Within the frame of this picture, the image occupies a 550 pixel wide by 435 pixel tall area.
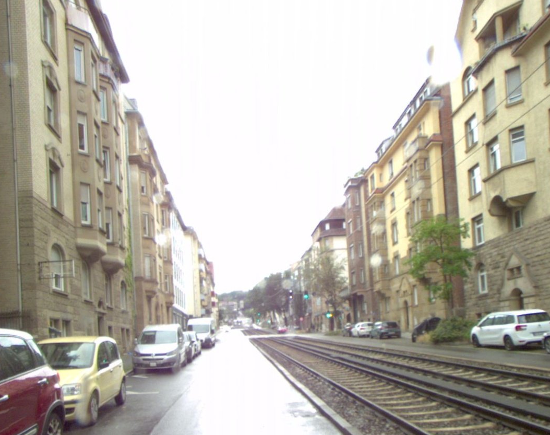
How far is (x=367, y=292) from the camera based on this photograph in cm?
5911

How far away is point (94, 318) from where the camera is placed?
2164 cm

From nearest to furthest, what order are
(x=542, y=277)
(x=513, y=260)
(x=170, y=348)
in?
1. (x=170, y=348)
2. (x=542, y=277)
3. (x=513, y=260)

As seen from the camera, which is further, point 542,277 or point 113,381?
point 542,277

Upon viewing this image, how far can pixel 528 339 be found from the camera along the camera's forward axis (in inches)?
763

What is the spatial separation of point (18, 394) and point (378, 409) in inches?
273

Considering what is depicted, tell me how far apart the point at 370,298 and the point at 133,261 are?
114 feet

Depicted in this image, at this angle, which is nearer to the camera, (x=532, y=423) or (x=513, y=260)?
(x=532, y=423)

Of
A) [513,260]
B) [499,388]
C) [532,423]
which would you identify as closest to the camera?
[532,423]

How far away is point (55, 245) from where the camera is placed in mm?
17939

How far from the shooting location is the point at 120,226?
85.1 ft

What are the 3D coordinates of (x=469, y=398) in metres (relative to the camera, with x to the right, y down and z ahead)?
(3.82, 3.56, 9.13)

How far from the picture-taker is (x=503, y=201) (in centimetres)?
2961

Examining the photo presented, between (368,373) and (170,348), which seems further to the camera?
(170,348)

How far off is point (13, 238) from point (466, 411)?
49.3ft

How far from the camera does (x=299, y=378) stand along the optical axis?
46.7 ft

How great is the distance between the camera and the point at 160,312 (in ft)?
137

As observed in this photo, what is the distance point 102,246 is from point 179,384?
1011cm

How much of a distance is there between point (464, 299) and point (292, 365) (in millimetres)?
22958

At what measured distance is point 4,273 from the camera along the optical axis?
15654 mm

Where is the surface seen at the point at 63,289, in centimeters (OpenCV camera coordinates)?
(-868, 288, 1858)

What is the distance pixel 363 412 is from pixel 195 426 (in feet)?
10.6

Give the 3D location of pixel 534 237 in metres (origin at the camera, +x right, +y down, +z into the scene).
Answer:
(13.79, 1.38, 27.30)
